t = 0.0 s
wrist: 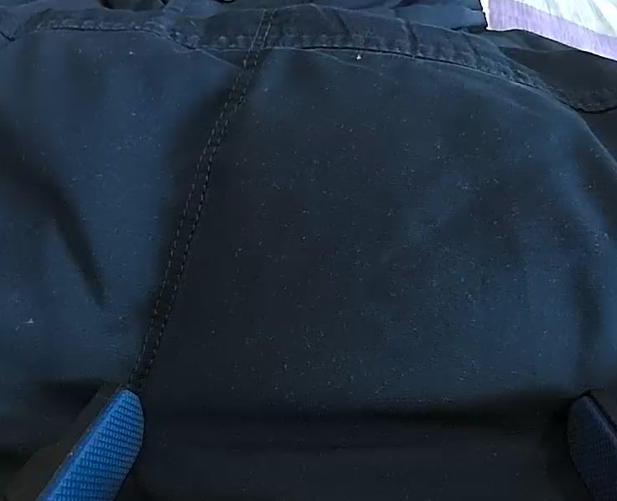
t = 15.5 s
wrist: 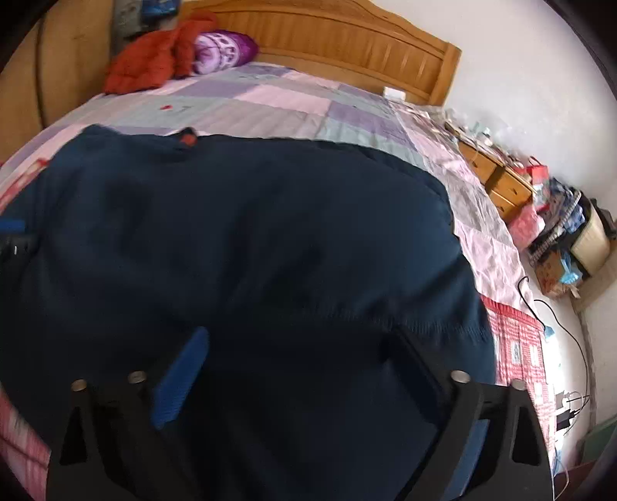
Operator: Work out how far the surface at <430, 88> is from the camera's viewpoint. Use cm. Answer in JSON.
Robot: {"answer_cm": 104.6}
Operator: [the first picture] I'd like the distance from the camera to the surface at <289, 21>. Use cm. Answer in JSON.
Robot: {"answer_cm": 15.1}
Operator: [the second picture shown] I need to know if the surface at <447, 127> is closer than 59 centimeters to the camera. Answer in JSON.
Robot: {"answer": false}
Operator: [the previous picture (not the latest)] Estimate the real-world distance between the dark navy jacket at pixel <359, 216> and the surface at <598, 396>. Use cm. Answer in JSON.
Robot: {"answer_cm": 6.7}
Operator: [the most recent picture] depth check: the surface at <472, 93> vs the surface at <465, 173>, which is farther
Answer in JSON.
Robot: {"answer": "surface at <472, 93>"}
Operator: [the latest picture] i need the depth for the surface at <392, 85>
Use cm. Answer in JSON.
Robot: {"answer_cm": 110.9}
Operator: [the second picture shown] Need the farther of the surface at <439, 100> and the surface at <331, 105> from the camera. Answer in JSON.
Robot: {"answer": "surface at <439, 100>"}
